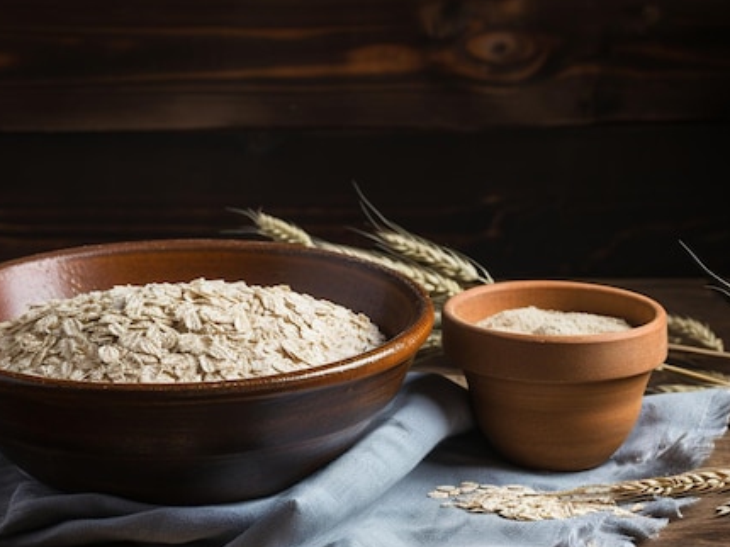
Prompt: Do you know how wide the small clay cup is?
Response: 0.096 m

